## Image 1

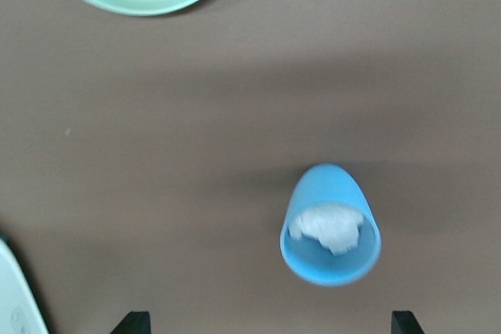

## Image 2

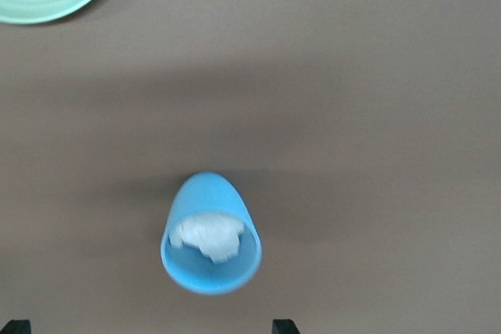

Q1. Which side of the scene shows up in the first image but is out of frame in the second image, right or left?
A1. left

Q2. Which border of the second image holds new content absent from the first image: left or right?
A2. right

